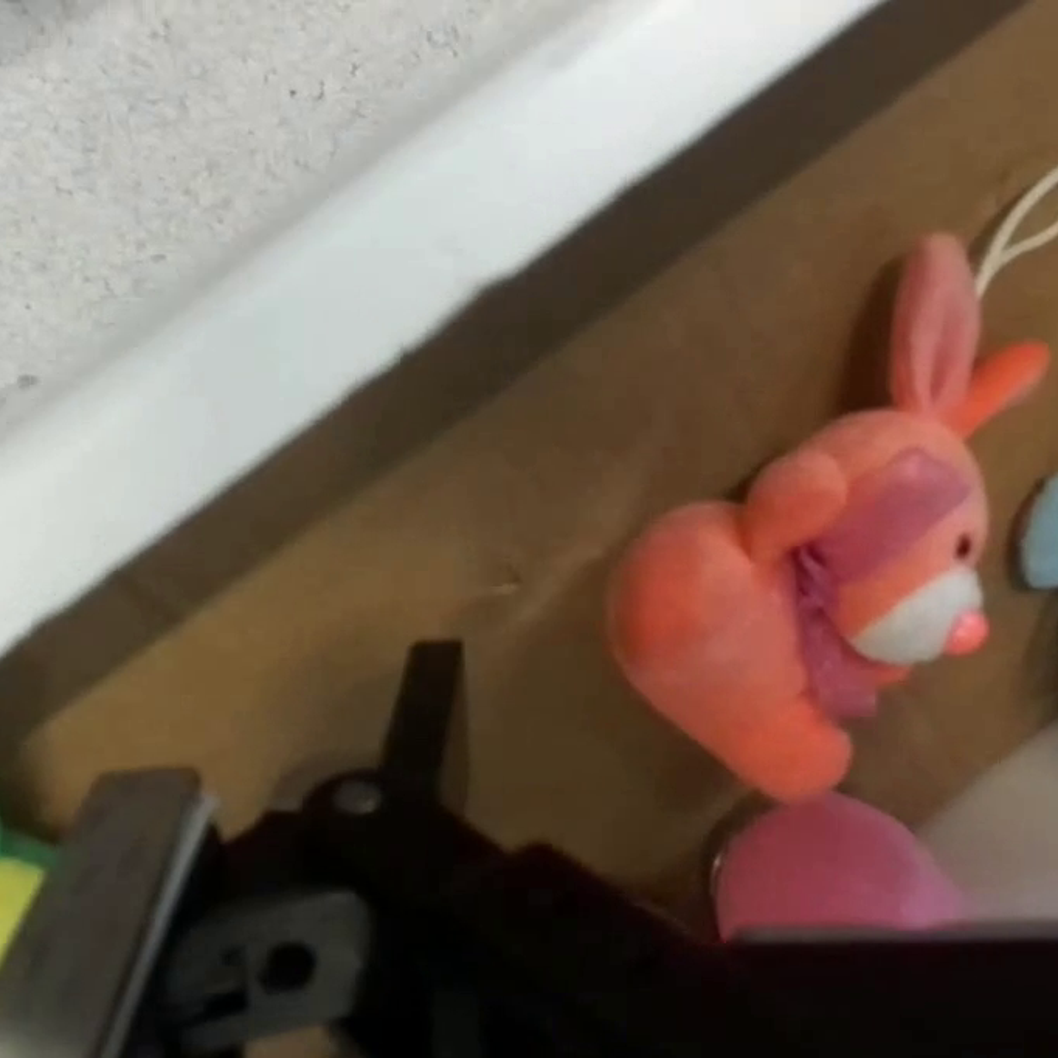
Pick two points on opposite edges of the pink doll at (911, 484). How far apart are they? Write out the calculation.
Physical span ≈ 8.2 cm
Edges: (679, 727), (1044, 346)
Span in the image = √((1044 - 679)² + (727 - 346)²) = 528 px
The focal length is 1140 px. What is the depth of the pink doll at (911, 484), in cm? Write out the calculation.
Depth = focal length · physical span / span in the image = 1140 · 8.2 / 528 = 17.7 cm
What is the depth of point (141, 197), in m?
0.598
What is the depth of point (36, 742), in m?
0.164
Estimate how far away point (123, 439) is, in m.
0.087
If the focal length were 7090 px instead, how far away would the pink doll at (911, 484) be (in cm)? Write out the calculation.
Depth = focal length · physical span / span in the image = 7090 · 8.2 / 528 = 110.1 cm
